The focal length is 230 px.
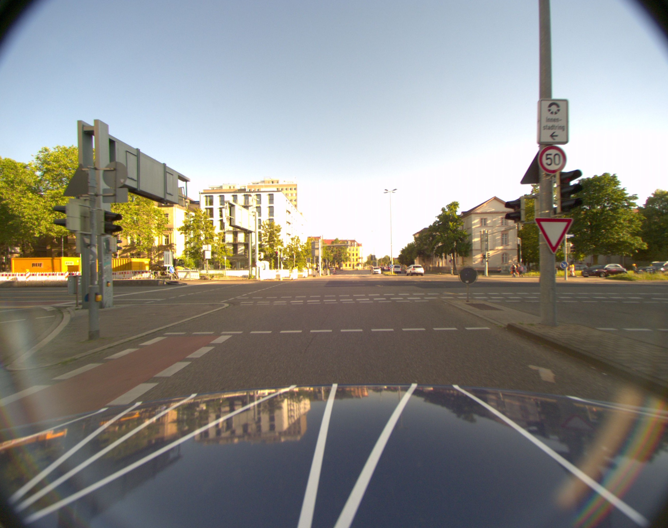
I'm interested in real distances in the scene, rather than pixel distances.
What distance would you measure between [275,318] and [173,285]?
1652cm

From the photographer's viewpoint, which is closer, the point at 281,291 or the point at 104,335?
the point at 104,335

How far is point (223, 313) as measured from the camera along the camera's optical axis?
849 centimetres

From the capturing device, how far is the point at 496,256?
49.0 metres

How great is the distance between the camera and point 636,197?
3740 cm

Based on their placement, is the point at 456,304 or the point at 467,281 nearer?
the point at 467,281

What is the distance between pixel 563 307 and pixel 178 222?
194 ft

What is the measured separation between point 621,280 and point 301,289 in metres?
26.3

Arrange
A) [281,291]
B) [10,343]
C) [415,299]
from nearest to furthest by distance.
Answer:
[10,343] < [415,299] < [281,291]

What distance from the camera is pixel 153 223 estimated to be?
4098 centimetres

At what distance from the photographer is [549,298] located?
10.6 meters

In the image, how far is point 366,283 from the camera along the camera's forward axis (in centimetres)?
1967

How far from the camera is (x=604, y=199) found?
39.6m

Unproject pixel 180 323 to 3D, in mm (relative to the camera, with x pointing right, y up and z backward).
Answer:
(-4701, -1714, -7101)

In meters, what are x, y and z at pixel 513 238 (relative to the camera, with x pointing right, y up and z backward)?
(37.01, 5.75, -48.63)

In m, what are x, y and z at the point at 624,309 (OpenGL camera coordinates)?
(10.05, -1.48, -8.15)

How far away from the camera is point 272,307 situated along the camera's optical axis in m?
9.39

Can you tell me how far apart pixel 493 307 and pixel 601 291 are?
1036 cm

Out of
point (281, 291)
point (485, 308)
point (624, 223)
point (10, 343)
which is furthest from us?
point (624, 223)

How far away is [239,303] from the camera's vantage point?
10.6 metres

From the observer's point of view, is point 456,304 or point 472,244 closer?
point 456,304

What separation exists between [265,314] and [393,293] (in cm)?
758

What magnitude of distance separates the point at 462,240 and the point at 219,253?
49510mm
